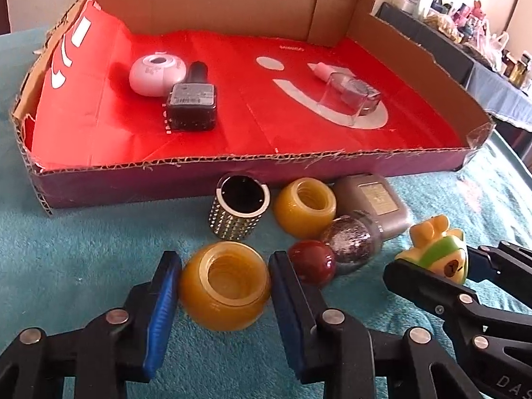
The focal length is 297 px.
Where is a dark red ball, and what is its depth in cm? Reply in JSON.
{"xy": [312, 261], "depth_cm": 13.0}
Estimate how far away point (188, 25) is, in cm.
32.5
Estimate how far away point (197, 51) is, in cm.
28.8
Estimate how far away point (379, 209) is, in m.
0.162
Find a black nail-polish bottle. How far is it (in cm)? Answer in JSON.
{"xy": [191, 102], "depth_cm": 19.1}
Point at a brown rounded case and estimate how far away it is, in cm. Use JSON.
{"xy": [372, 198], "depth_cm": 16.8}
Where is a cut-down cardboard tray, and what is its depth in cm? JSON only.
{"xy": [178, 178], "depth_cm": 14.3}
